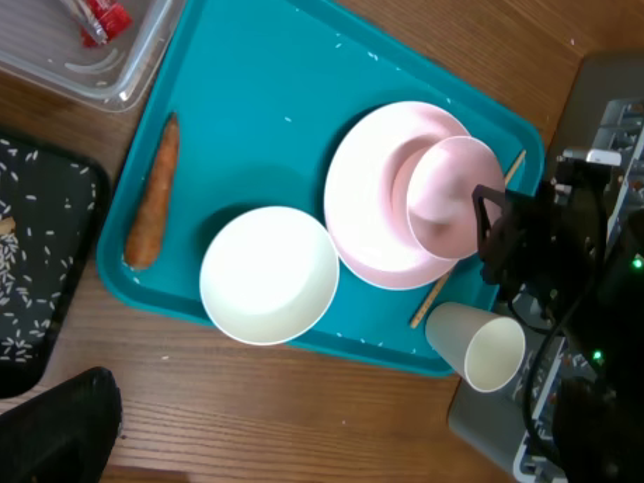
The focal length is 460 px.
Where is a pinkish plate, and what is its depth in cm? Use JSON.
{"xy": [407, 125], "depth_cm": 44.8}
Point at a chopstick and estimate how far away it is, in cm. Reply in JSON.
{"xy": [519, 160], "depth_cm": 52.5}
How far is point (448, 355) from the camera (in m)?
0.464
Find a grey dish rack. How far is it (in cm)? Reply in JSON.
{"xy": [634, 122], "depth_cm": 47.3}
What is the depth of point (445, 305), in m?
0.508
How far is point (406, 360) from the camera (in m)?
0.502
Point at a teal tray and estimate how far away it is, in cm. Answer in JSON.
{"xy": [278, 69], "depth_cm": 39.8}
